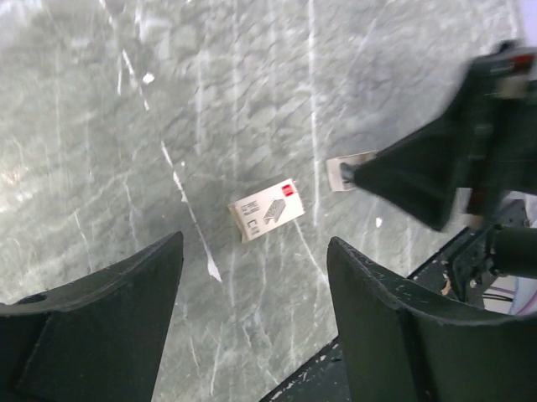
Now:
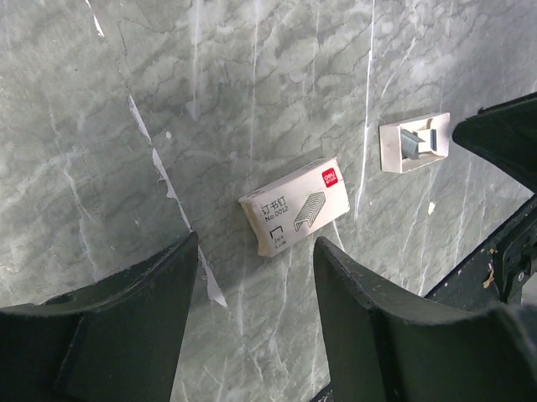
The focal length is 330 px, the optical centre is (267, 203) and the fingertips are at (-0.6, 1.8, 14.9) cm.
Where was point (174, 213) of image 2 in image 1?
[186, 212]
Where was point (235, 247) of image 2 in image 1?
[226, 238]
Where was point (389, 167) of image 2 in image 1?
[335, 188]
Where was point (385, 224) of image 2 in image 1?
[340, 231]
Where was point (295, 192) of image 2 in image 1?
[264, 198]
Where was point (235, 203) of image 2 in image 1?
[225, 208]
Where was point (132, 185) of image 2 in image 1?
[161, 192]
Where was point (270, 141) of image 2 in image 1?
[247, 169]
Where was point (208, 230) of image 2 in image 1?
[208, 225]
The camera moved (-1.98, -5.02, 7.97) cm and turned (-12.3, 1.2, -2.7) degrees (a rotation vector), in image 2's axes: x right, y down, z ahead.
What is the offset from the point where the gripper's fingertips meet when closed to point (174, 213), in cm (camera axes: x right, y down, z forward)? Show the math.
Match in image 1: (186, 212)
Lens distortion: small
Corrected for the turn = (186, 212) rotated by (12.3, -1.2, 2.7) degrees = (178, 136)
Shift in y = 136 - 213 = -77 px
Pixels from centre = 136 - 203 = -67 px
Depth = (focal length * move down - pixels from centre * move ahead) / shift = (330 * (-5.02) - (-67) * 7.97) / (-77) = (-1656.6 - (-533.99)) / (-77) = -1122.61 / (-77) = 14.6 cm
Right of the camera = (x - centre x) * depth / focal length = (174 - 267) * 14.6 / 330 = -4.1 cm
Down from the camera = (y - centre y) * depth / focal length = (213 - 203) * 14.6 / 330 = 0.4 cm
From the fingertips = (right, down, depth) - fingertips = (-4.1, 0.4, 14.6) - (-0.6, 1.8, 14.9) = (-3.5, -1.4, -0.3) cm
Between the fingers? maybe
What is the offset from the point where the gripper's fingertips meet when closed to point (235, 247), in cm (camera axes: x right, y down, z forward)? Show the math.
Match in image 1: (226, 238)
Lens distortion: small
Corrected for the turn = (226, 238) rotated by (12.3, -1.2, 2.7) degrees = (219, 165)
Shift in y = 165 - 247 = -82 px
Pixels from centre = 165 - 203 = -38 px
Depth = (focal length * move down - pixels from centre * move ahead) / shift = (330 * (-5.02) - (-38) * 7.97) / (-82) = (-1656.6 - (-302.86)) / (-82) = -1353.74 / (-82) = 16.5 cm
Right of the camera = (x - centre x) * depth / focal length = (235 - 267) * 16.5 / 330 = -1.6 cm
Down from the camera = (y - centre y) * depth / focal length = (247 - 203) * 16.5 / 330 = 2.2 cm
From the fingertips = (right, down, depth) - fingertips = (-1.6, 2.2, 16.5) - (-0.6, 1.8, 14.9) = (-1.0, 0.4, 1.6) cm
Between the fingers? maybe
